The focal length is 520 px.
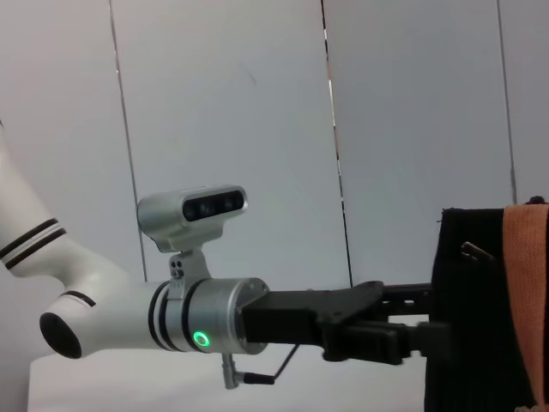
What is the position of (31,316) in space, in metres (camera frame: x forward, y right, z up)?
(0.801, -0.380, -0.167)

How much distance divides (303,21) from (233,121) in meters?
0.236

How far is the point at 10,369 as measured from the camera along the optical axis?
791 millimetres

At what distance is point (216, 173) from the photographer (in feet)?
3.029

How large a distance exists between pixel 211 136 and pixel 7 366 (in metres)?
0.485

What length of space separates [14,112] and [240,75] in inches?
14.70

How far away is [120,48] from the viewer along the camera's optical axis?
0.852 m

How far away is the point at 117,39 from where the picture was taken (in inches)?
33.49

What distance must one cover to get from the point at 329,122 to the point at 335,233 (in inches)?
8.62

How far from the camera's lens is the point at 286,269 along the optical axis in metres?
0.984

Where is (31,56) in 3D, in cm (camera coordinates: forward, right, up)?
(79.9, -37.9, 23.0)

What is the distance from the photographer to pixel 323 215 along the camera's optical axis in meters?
1.013

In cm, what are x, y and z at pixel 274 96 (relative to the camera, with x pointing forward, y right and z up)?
(96.5, -1.2, 20.6)

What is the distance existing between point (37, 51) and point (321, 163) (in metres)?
0.518

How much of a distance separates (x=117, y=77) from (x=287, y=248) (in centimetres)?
42.3

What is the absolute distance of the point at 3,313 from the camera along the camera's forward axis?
0.786m

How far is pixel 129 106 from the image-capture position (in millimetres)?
859

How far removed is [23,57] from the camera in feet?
2.610
